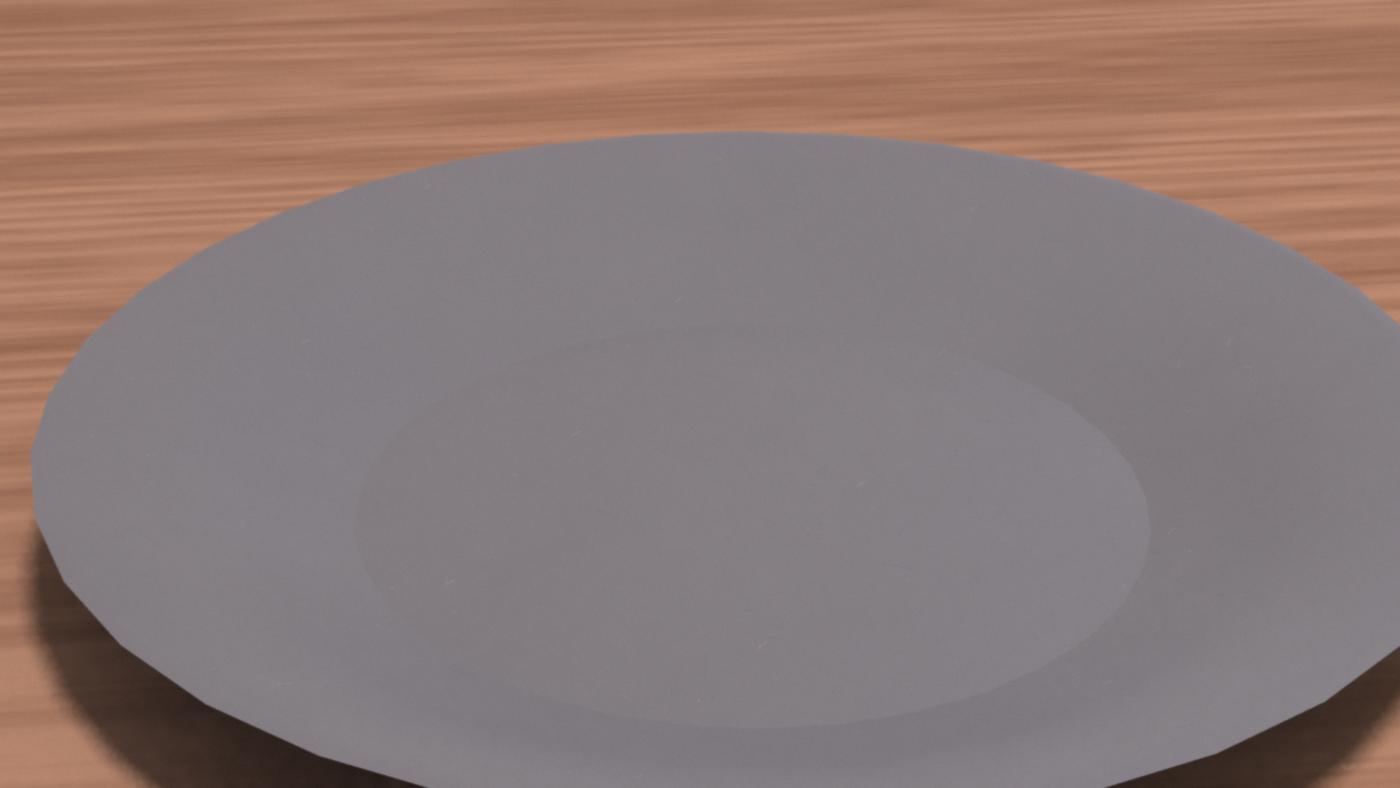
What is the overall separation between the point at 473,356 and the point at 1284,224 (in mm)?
174

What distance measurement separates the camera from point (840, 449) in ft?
1.370

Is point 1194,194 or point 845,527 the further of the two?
point 1194,194

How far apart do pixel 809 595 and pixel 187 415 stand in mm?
107

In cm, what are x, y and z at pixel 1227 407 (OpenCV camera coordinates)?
(8.8, 0.2, 41.6)

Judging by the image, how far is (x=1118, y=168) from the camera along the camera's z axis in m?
0.536

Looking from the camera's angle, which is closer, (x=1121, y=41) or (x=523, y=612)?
(x=523, y=612)

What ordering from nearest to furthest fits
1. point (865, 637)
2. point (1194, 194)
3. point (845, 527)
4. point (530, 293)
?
point (865, 637), point (845, 527), point (530, 293), point (1194, 194)

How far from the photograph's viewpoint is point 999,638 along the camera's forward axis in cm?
36.7

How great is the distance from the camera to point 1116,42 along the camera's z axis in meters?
0.606

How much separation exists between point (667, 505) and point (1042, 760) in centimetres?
10.2

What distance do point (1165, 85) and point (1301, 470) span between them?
8.10 inches

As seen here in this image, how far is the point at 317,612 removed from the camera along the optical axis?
0.365 metres

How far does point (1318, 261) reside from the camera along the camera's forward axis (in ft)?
1.618

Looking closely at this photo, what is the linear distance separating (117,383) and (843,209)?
0.480 feet

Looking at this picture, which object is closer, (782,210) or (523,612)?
(523,612)

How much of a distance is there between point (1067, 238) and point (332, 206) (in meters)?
0.136

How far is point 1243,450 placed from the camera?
15.94 inches

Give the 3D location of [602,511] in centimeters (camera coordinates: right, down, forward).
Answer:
(-1.6, 1.9, 40.0)

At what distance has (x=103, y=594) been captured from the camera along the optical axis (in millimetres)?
342

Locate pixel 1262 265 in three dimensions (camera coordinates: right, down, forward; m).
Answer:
(0.099, -0.023, 0.440)

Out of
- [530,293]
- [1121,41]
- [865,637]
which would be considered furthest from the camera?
[1121,41]

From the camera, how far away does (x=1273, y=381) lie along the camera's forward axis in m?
0.416
